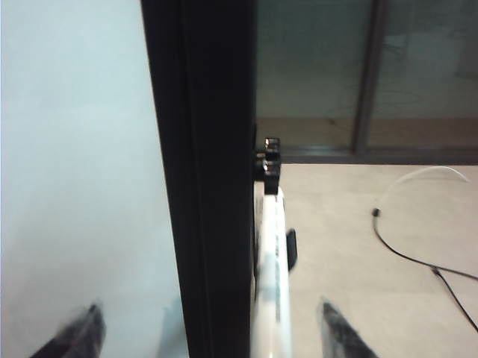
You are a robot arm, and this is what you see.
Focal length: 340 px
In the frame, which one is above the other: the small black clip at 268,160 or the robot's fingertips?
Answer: the small black clip at 268,160
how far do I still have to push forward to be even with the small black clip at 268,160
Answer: 6.0cm
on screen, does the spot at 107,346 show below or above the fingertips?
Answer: below
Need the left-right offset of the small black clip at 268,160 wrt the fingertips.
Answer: 1.8cm to the right
